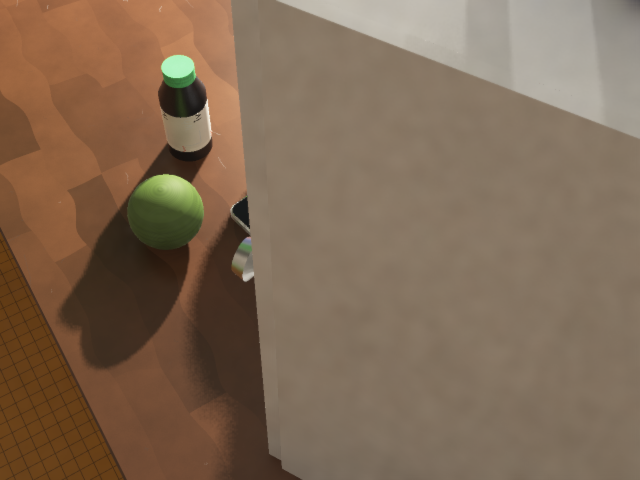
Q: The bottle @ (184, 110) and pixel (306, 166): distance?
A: about 47.2 cm
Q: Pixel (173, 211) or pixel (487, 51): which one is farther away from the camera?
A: pixel (173, 211)
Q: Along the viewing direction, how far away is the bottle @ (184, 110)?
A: about 79.5 cm
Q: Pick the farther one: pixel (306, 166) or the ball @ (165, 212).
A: the ball @ (165, 212)
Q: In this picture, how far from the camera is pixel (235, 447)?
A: about 68.6 cm
